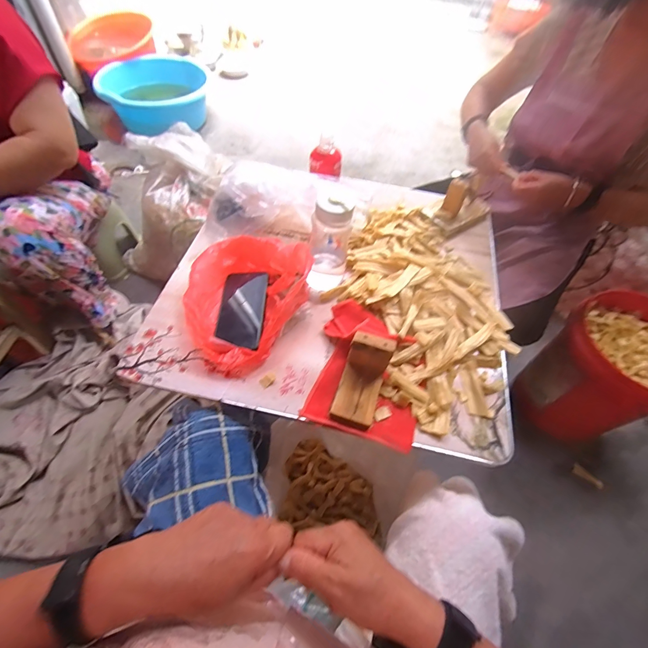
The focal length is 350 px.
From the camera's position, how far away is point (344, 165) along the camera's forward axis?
6.898ft

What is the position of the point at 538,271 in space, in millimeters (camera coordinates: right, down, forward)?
(524, -128, 845)

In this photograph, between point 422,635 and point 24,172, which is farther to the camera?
point 24,172

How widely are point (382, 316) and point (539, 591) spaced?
80.1 centimetres

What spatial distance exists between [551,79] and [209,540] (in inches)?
42.66

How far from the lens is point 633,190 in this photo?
0.752 m

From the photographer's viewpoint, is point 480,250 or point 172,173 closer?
point 480,250

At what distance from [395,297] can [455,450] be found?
0.855ft

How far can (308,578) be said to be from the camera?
0.951ft

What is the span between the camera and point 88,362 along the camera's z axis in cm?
93.5

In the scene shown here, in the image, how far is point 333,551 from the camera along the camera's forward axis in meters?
0.298

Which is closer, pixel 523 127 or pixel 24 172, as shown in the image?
pixel 24 172

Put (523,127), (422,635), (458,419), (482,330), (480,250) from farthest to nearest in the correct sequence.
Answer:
(523,127), (480,250), (482,330), (458,419), (422,635)

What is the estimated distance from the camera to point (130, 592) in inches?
9.92

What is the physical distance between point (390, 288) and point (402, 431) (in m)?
0.241

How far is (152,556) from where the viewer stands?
27.0 centimetres

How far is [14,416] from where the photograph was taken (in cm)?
87.2

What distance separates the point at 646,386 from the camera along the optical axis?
785 mm

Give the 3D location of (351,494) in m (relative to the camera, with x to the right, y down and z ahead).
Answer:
(0.058, 0.363, 0.739)

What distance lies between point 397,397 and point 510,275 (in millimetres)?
546

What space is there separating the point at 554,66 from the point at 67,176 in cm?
120.5

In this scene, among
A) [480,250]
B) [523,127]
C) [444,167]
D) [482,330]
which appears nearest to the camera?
[482,330]

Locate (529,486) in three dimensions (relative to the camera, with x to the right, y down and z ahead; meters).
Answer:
(0.573, 0.452, 0.966)
